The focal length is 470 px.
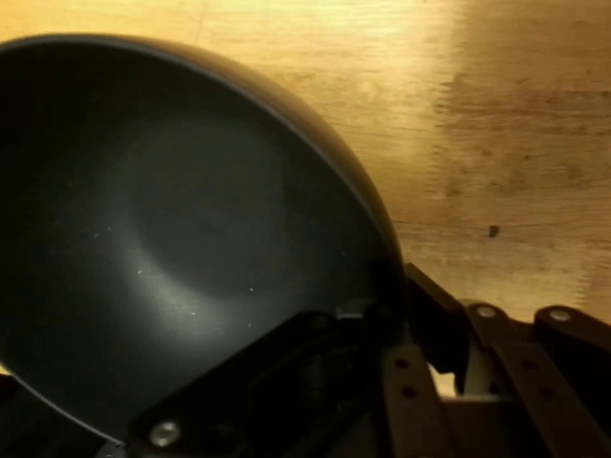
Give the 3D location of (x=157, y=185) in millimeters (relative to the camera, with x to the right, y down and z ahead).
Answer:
(-58, -17, 184)

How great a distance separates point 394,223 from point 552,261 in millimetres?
80

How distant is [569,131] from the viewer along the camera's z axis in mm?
209

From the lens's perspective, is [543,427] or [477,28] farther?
[477,28]

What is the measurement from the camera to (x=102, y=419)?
0.182 meters

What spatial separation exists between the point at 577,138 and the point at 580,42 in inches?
1.62

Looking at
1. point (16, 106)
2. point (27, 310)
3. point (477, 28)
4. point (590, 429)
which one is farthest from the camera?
point (477, 28)

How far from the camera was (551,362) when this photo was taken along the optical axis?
0.316ft

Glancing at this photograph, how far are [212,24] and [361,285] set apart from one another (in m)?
0.146

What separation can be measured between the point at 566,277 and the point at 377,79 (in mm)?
138

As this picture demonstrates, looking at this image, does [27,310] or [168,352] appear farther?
[168,352]

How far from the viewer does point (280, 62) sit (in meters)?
0.225

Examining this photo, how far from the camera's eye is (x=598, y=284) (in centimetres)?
23.2

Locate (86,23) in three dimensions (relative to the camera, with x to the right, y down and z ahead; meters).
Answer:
(-0.109, -0.103, 0.236)

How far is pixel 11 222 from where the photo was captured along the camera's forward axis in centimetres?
17.3

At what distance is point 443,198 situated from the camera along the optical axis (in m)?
0.233

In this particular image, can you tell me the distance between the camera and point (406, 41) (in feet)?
0.688
